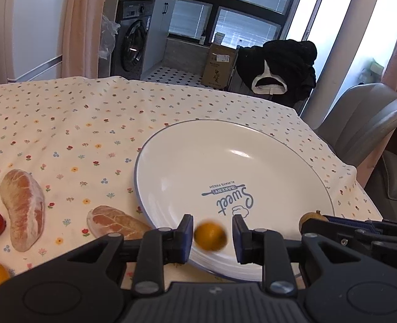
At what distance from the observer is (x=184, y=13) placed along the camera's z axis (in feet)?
7.515

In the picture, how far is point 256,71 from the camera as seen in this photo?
3.473ft

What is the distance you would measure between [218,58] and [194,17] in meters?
0.678

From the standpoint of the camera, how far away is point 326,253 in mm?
78

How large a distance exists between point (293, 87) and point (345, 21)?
1.653 ft

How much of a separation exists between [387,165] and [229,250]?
4.183 ft

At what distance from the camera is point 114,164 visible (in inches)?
9.67

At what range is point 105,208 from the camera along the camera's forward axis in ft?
0.614

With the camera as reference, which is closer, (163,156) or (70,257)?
(70,257)

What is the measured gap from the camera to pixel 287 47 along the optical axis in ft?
3.400

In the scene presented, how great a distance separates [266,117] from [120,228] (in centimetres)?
34.9

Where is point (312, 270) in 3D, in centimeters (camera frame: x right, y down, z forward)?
(4.1, 4.0, 7.0)

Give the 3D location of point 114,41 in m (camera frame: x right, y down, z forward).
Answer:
(-0.533, -0.740, 1.232)

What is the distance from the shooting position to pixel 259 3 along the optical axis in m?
2.078

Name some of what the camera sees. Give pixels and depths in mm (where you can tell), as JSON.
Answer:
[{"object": "blurred small orange fruit", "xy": [210, 236]}, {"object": "flowered tablecloth", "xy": [77, 119], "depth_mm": 280}]

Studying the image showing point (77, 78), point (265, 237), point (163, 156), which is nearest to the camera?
point (265, 237)

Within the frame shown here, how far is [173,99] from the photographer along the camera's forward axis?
39.6cm

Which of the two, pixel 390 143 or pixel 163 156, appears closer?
pixel 163 156
